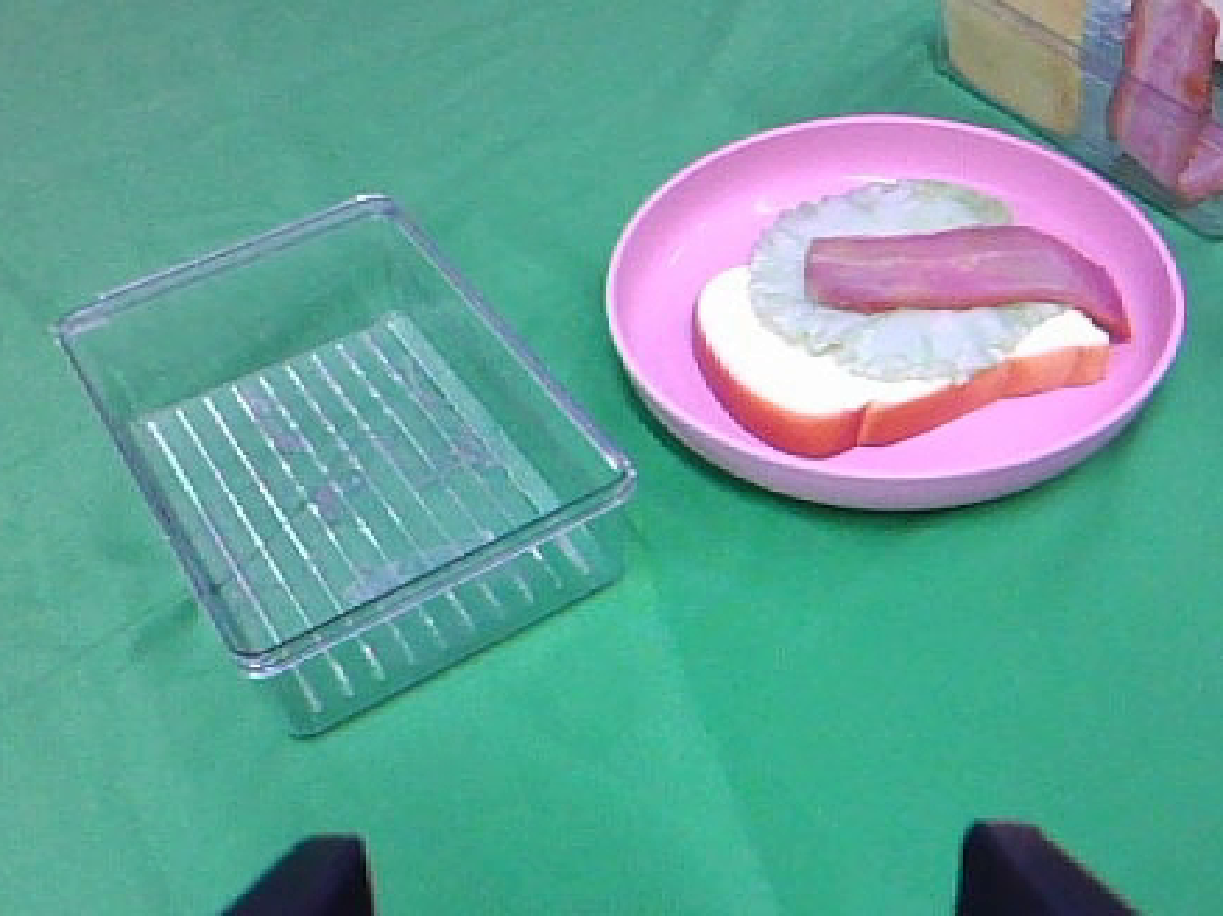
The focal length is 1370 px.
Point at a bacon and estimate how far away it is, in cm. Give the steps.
Location: (975, 263)
Opposite edges: (809, 254), (1114, 287)
Apparent size = sqrt((1114 - 809)^2 + (287 - 254)^2) = 307 px
Actual size ≈ 11.6 cm
Distance from the camera = focal length * actual size / apparent size = 1370 * 11.6 / 307 = 51.8 cm
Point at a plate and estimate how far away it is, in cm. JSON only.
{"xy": [696, 227], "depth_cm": 56.3}
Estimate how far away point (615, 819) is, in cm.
40.7
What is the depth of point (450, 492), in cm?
49.5
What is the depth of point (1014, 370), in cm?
49.9
